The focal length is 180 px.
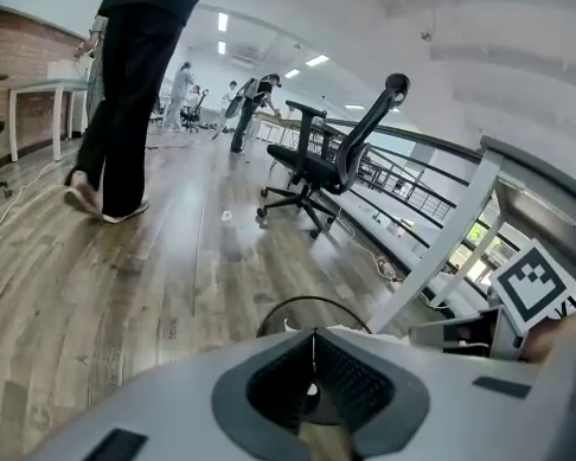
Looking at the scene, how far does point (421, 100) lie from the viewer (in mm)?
3044

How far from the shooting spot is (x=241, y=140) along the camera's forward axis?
299.3 cm

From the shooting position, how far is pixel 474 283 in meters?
0.761

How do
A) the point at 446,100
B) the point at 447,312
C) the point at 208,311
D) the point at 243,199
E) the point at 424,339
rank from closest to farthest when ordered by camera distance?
the point at 424,339, the point at 208,311, the point at 447,312, the point at 243,199, the point at 446,100

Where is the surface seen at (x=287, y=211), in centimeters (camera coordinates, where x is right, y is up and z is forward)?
(-0.6, 15.4, 144.0)

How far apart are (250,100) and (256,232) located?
2.666m

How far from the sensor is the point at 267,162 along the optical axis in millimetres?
3112

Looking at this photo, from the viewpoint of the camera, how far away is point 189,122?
4117 millimetres

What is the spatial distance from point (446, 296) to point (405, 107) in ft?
14.495

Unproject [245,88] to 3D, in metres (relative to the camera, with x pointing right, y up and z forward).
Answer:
(-0.731, 2.293, 2.480)

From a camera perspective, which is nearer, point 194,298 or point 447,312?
point 194,298

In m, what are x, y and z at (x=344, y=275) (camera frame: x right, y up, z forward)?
(0.305, -0.247, 0.919)

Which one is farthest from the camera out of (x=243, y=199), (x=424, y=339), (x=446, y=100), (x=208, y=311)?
(x=446, y=100)

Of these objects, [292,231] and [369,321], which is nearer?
[369,321]

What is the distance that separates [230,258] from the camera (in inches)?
30.53

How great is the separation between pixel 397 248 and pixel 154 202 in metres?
1.814

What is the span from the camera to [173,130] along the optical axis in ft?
11.746

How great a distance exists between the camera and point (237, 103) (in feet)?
8.407

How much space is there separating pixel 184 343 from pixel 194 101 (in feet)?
17.773

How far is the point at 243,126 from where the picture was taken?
112.13 inches

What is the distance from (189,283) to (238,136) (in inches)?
118.81

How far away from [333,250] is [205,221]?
2.604ft

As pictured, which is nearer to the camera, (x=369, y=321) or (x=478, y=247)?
(x=369, y=321)
